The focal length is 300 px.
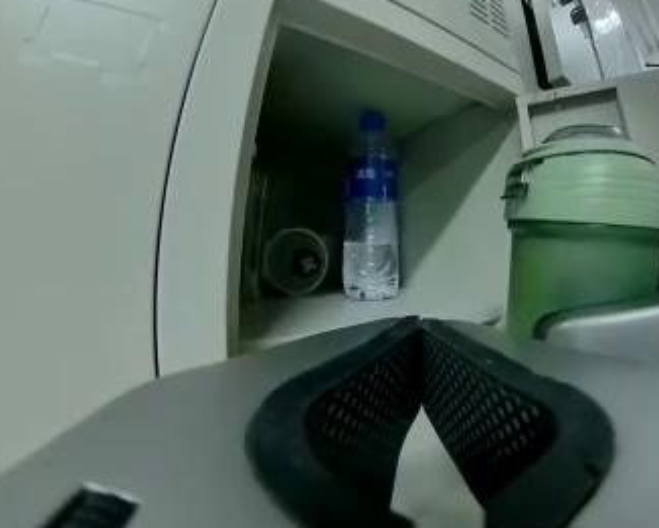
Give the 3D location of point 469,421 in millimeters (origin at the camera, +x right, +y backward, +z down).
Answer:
(35, -79, 46)

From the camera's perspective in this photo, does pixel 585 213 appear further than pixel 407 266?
No

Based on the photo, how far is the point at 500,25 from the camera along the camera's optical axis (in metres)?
0.212

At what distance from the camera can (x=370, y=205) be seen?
13.51 inches

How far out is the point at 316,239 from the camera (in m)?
0.398

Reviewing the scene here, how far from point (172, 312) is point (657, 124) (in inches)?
13.82

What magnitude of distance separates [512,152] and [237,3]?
0.916 ft

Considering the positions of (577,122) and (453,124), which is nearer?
(577,122)

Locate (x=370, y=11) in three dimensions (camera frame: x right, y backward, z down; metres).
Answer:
(0.018, -0.157, -0.165)

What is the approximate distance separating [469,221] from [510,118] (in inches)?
5.07

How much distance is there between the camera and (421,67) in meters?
0.195

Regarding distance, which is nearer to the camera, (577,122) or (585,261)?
(585,261)

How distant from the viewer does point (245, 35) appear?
0.132 metres

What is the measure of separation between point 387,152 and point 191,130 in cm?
25.5

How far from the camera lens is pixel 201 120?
0.430 ft

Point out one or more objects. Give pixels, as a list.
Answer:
- clear water bottle [368, 213]

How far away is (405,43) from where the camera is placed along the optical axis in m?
0.174

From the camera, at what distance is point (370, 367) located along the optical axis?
0.085m
